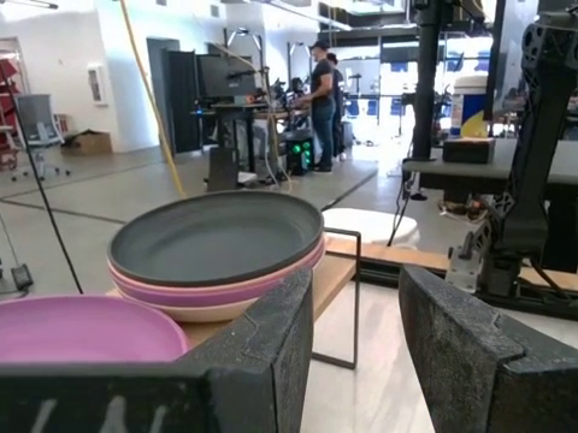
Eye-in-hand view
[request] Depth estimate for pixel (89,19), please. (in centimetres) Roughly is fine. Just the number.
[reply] 540
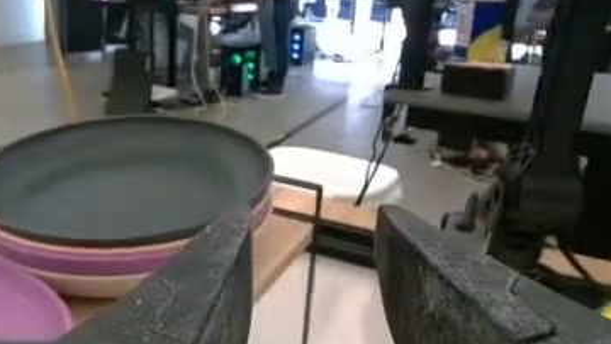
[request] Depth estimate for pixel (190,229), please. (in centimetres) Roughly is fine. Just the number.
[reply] 30
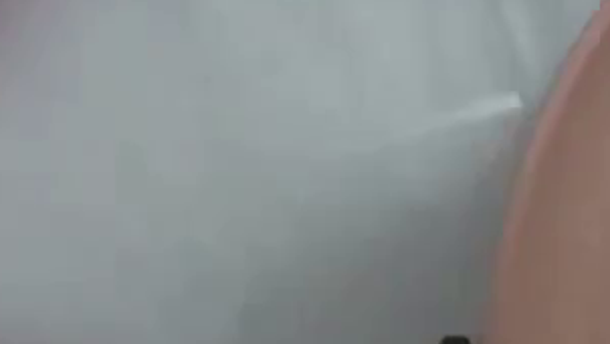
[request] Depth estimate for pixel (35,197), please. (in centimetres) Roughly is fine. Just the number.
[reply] 19
